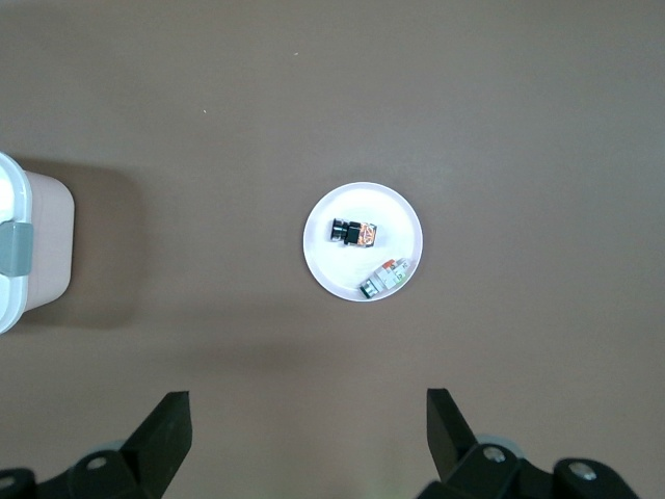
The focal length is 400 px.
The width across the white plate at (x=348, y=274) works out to 7.2 inches.
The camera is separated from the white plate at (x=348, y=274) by 25.1 inches.
